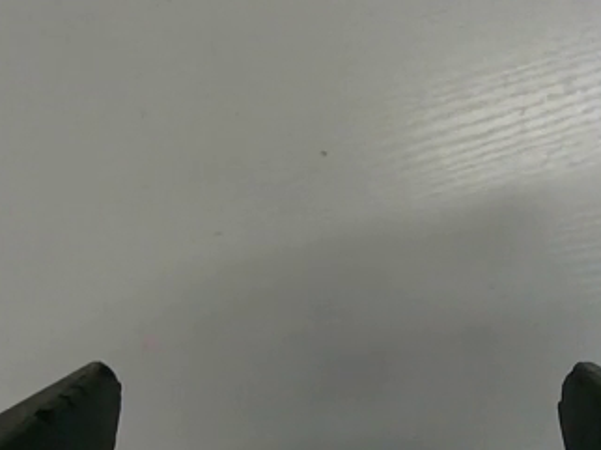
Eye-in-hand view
The z-distance from the camera to the spot at (359, 53) is 292 millimeters.
The z-distance from the camera to the spot at (53, 55) is 325 millimeters.
The z-distance from the camera to the spot at (258, 198) is 306 millimeters.
The z-distance from the camera to the spot at (15, 81) is 330 millimeters.
The z-distance from the camera to the spot at (163, 396) is 321 millimeters.
